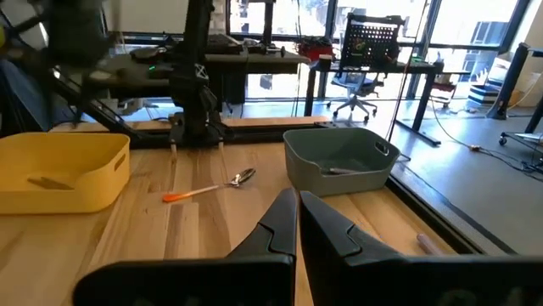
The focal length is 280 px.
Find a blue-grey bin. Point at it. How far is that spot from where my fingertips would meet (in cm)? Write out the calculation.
Where the fingertips would meet: at (303, 199), depth ~ 10.9 cm
Blue-grey bin: at (321, 149), depth ~ 60.3 cm
Ahead = object depth - fingertip depth = 60.3 - 10.9 = 49.4 cm
Right of the fingertips ~ 8.6 cm
Down from the fingertips ~ -2.7 cm
Distance = sqrt(ahead**2 + right**2 + down**2) = sqrt(49.4**2 + 8.6**2 + (-2.7)**2) = 50.2 cm
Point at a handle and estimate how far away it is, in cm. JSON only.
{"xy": [170, 198], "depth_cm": 46.5}
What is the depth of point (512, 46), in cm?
391.8
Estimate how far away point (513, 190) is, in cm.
218.2
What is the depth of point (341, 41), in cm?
222.2
